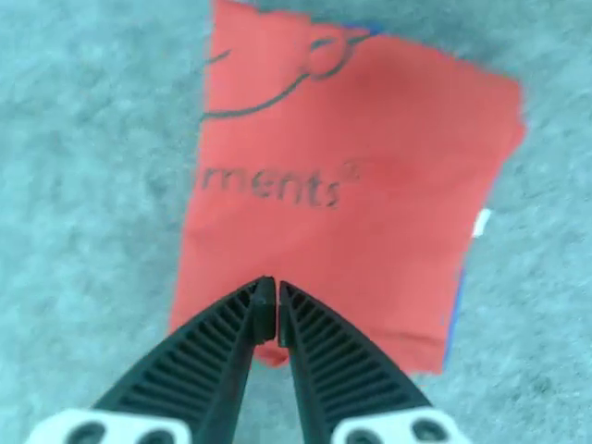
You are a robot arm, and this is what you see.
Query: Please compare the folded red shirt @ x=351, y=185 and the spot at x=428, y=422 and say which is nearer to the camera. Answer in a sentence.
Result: Measured from the camera, the closer of the folded red shirt @ x=351, y=185 and the spot at x=428, y=422 is the spot at x=428, y=422.
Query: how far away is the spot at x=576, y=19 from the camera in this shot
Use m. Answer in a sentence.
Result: The z-distance from the camera to the spot at x=576, y=19 is 0.23m.
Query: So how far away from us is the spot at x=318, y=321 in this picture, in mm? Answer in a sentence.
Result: The estimated depth of the spot at x=318, y=321 from the camera is 111mm.
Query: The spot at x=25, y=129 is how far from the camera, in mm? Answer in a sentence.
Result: Along the camera's viewing axis, the spot at x=25, y=129 is 220mm out.
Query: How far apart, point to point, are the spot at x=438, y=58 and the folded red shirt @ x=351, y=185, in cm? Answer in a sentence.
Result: The straight-line distance between the spot at x=438, y=58 and the folded red shirt @ x=351, y=185 is 8cm.
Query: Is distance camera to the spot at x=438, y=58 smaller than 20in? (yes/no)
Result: Yes.
